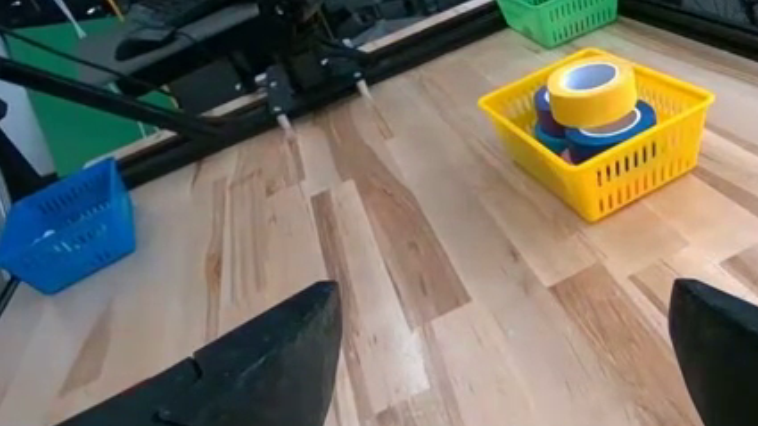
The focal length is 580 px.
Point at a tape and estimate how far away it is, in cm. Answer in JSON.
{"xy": [594, 81], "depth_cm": 41.1}
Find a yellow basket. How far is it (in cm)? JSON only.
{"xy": [601, 184], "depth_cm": 37.2}
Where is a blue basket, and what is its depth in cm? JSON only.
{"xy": [70, 229], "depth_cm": 53.8}
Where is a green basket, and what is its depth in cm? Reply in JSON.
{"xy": [562, 4], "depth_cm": 63.8}
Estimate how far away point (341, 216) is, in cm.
50.5
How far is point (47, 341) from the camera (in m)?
0.490
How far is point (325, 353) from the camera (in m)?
0.096
